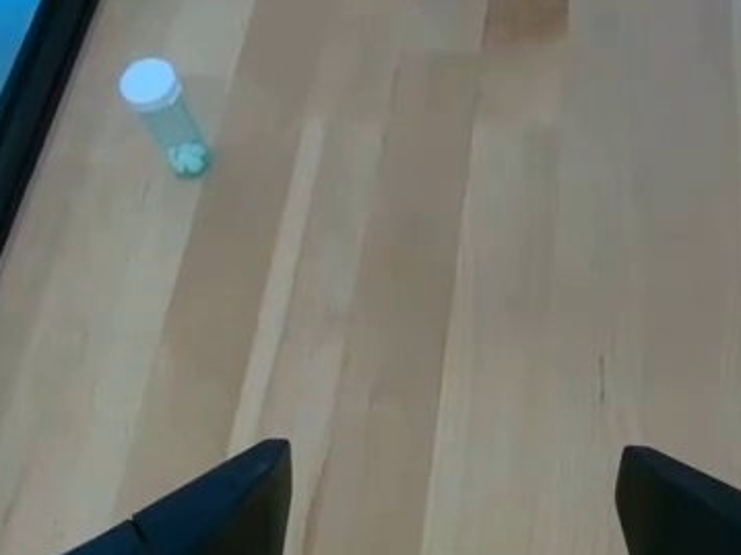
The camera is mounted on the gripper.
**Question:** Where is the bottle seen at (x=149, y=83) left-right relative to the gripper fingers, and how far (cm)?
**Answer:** Left 12.7 cm

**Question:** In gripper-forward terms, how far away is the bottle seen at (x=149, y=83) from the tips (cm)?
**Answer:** Approximately 24.1 cm

